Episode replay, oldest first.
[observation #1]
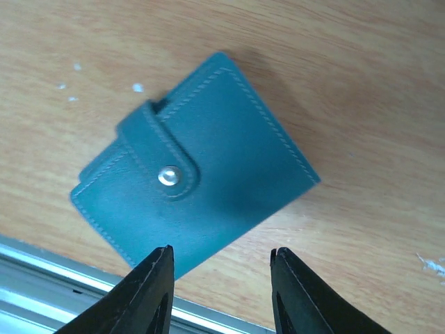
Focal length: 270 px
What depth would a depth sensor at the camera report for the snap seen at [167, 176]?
4.8 inches
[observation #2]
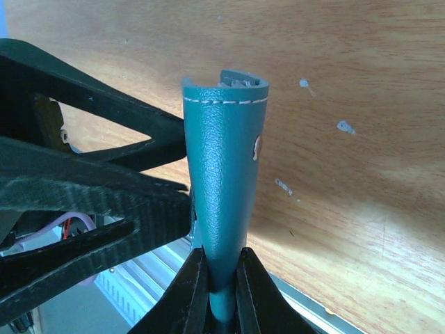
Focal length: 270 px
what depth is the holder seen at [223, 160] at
2.6 inches
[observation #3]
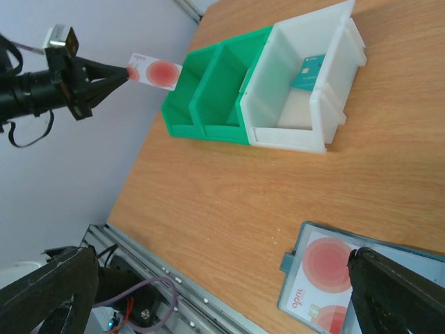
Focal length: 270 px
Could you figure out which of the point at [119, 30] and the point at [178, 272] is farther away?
the point at [119, 30]
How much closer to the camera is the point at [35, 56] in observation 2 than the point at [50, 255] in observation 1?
3.1 inches
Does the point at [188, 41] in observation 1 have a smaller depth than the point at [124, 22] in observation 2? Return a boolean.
true
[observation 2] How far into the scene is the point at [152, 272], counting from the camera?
10.2 inches
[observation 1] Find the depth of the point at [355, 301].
6.2 inches
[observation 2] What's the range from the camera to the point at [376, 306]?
5.1 inches
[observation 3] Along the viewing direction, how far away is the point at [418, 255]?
9.2 inches
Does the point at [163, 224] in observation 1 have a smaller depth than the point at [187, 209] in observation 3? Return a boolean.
true
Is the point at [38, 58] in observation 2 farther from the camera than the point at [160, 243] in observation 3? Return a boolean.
false
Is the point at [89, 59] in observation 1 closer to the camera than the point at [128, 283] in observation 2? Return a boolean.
true
